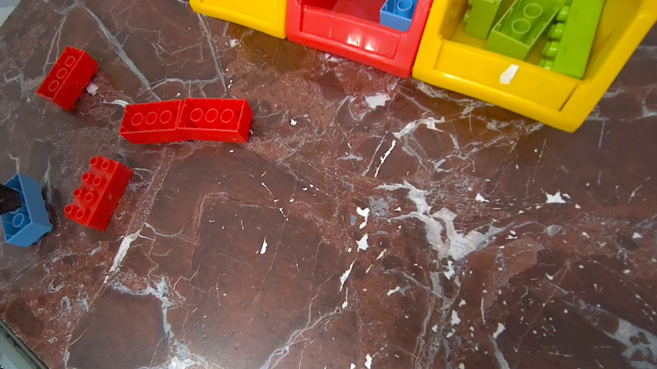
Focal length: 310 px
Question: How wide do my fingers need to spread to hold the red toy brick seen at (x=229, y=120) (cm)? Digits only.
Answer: 3.8

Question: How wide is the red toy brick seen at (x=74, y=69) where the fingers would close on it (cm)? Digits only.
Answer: 4.2

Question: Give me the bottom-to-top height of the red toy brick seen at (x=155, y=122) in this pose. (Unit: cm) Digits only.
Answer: 2.4

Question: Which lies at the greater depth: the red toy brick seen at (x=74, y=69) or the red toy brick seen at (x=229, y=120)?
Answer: red toy brick seen at (x=74, y=69)

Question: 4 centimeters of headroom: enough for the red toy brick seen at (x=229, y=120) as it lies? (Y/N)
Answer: Y

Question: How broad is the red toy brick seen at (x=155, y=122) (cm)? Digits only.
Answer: 3.8

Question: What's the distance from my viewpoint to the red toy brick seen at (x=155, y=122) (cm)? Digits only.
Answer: 30.3

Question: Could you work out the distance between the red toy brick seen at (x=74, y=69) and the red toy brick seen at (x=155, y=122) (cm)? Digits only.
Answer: 14.0

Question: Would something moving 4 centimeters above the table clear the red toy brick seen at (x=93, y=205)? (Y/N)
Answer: Y

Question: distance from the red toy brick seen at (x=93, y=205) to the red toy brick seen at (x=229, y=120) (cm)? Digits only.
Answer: 15.0

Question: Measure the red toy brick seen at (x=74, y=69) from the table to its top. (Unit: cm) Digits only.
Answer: 2.4

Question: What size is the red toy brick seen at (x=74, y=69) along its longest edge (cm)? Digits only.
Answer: 6.3

